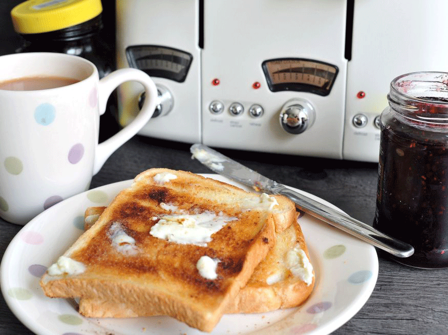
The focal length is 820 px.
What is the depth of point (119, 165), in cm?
59.5
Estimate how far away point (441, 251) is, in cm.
46.9
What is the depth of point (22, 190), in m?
0.51
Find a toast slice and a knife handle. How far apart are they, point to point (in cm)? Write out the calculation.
Toast slice: at (171, 246), depth ≈ 44.2 cm
Knife handle: at (346, 223), depth ≈ 47.9 cm
Gap in the image plane ≈ 10.0 cm
Depth gap = 47.9 - 44.2 = 3.7 cm
Total distance = √(gap in the image plane² + depth gap²) = √(10.0² + 3.7²) = 10.7 cm
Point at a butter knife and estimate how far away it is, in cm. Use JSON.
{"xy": [299, 200], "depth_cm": 50.4}
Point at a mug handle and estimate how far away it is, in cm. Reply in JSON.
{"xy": [136, 123], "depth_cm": 55.1}
